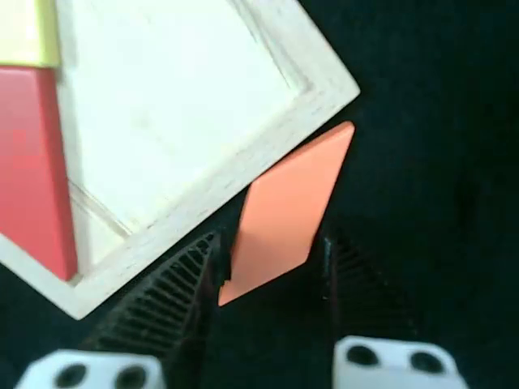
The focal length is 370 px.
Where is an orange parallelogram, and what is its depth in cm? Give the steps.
Location: (288, 203)
Edge pixels: (245, 199), (318, 226)
Size in the image = √((318 − 245)² + (226 − 199)²) = 78 px
True size ≈ 2.8 cm
Depth = focal length × true size / size in the image = 370 × 2.8 / 78 = 13.3 cm
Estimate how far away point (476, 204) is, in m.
0.133
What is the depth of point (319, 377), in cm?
16.2
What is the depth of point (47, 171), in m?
0.115
